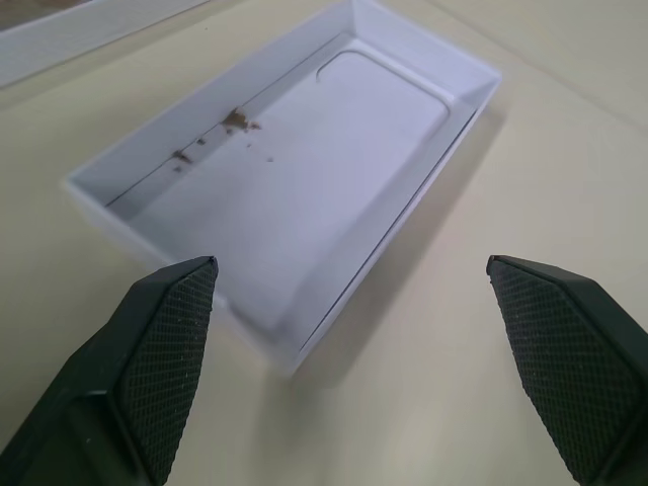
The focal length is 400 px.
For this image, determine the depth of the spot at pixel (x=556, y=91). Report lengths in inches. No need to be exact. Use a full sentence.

Looking through the camera, the spot at pixel (x=556, y=91) is about 10 inches away.

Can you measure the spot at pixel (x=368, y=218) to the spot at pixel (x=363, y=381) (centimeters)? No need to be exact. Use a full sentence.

The distance from the spot at pixel (x=368, y=218) to the spot at pixel (x=363, y=381) is 7 centimeters.

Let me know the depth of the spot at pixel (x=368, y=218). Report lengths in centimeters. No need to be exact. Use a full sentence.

The spot at pixel (x=368, y=218) appears at a camera distance of 18 centimeters.

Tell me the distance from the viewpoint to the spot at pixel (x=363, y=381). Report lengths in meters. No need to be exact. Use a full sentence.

Measured from the camera, the spot at pixel (x=363, y=381) is 0.14 meters away.

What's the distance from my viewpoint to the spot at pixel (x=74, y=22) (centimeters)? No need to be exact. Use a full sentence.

The z-distance from the camera to the spot at pixel (x=74, y=22) is 19 centimeters.

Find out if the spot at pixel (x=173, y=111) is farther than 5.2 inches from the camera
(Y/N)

Y

